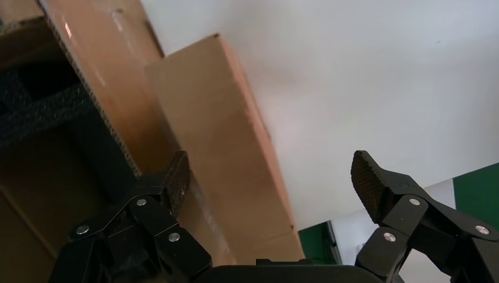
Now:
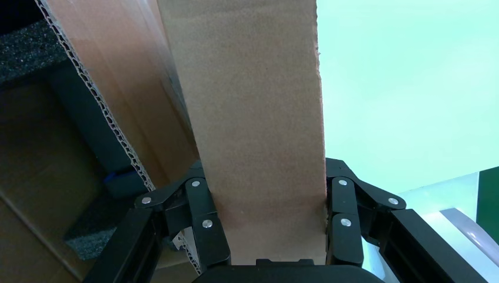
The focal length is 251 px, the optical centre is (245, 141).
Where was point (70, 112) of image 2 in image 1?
[84, 153]
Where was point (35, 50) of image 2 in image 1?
[65, 107]
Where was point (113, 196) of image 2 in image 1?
hidden
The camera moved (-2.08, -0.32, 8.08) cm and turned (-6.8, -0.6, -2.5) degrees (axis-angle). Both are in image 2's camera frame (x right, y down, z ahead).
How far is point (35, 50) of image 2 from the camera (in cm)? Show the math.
Same point in image 1: (65, 107)
Lens distortion: too large to triangulate
Depth ≈ 30.1 cm
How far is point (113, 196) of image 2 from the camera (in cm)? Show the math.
Same point in image 1: hidden, so can't triangulate
Depth ≈ 45.9 cm
